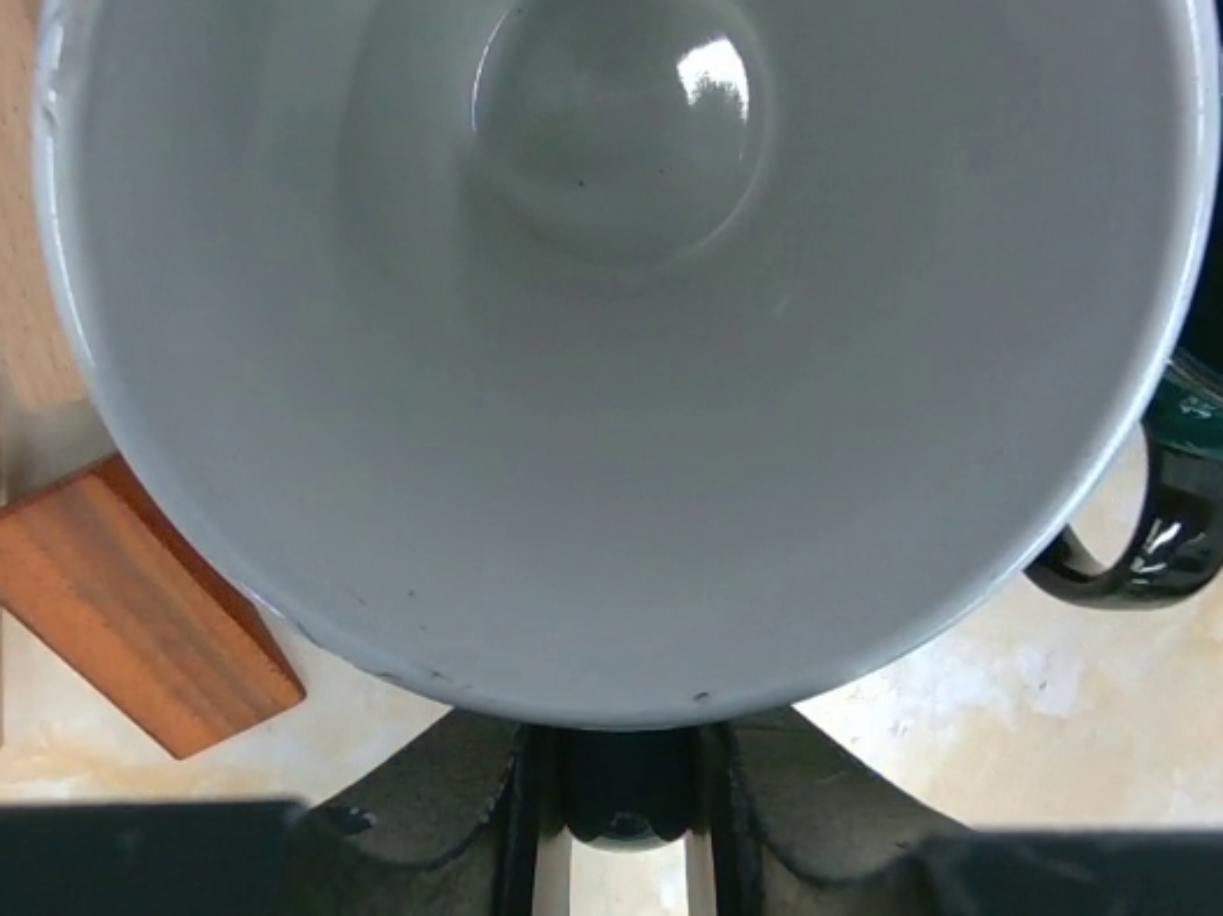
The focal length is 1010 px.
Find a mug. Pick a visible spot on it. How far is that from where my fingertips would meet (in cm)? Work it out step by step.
Where the fingertips would meet: at (630, 633), depth: about 14.9 cm
Mug: at (624, 270), depth: about 13.7 cm
Ahead = object depth - fingertip depth = 13.7 - 14.9 = -1.2 cm
Right of the fingertips: about -0.1 cm
Down from the fingertips: about -5.1 cm
Distance = sqrt(ahead^2 + right^2 + down^2) = sqrt((-1.2)^2 + (-0.1)^2 + (-5.1)^2) = 5.2 cm
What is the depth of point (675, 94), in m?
0.13
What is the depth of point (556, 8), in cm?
13.0
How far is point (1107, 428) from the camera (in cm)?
8.5
